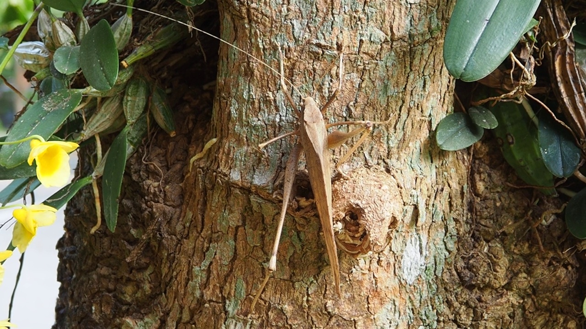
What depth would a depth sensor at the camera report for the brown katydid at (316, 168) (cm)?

approx. 28cm

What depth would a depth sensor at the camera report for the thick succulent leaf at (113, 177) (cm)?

approx. 33cm

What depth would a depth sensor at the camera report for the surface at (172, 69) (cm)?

approx. 36cm

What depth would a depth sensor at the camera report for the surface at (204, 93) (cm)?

approx. 36cm

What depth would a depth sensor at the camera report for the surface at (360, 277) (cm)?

approx. 31cm

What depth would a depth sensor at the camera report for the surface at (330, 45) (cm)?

approx. 30cm

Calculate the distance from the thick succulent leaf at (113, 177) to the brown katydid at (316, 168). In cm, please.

approx. 9cm

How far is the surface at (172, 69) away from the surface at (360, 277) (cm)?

approx. 13cm

